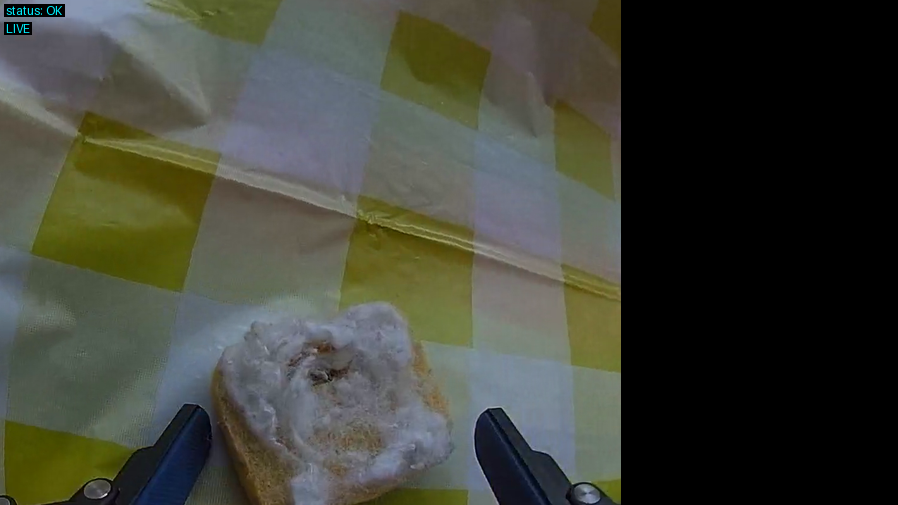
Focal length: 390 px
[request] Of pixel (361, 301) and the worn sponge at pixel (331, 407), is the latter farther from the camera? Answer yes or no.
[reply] No
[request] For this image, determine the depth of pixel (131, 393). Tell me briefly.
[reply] Around 11.2 cm.
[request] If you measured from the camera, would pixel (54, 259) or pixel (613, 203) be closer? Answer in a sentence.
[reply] Pixel (54, 259) is nearer.
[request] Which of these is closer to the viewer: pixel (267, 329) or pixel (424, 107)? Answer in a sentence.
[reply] I'd say pixel (267, 329).
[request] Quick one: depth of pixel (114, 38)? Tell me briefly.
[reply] Around 12.1 cm.
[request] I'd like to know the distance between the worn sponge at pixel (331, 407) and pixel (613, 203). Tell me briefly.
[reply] Around 22.2 cm, point to point.
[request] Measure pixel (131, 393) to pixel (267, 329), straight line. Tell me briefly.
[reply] Looks like 5.4 cm.
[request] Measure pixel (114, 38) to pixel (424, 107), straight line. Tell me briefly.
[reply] Around 14.1 cm.
